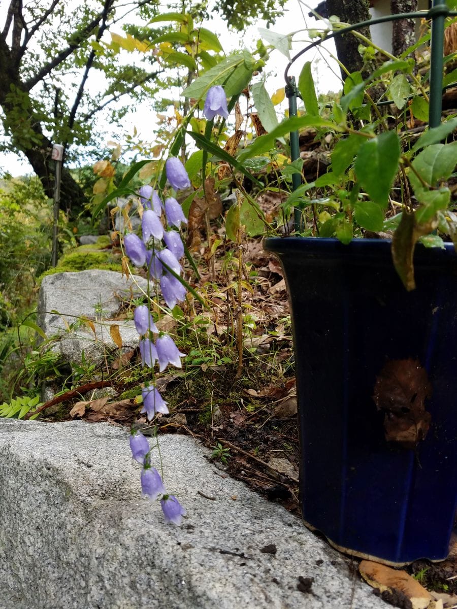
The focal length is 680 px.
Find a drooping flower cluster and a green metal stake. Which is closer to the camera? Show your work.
Drooping flower cluster: pixel (151, 338), depth ≈ 55.5 cm
Green metal stake: pixel (294, 144), depth ≈ 65.3 cm
Depths: 55.5 < 65.3
Closer to the camera: drooping flower cluster
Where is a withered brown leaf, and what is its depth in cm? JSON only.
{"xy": [403, 401], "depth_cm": 53.6}
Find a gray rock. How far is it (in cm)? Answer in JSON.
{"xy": [83, 297], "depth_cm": 143.9}
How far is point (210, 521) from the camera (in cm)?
60.6
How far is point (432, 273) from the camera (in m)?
0.513
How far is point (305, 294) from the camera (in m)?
0.571
